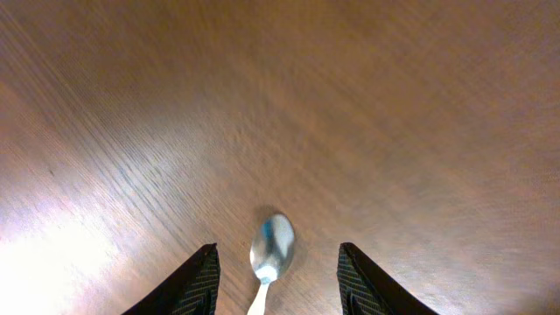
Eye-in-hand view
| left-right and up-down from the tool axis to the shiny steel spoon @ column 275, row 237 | 0.3 cm to the left, 5.7 cm down |
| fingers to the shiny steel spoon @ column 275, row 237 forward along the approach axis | 7.5 cm |
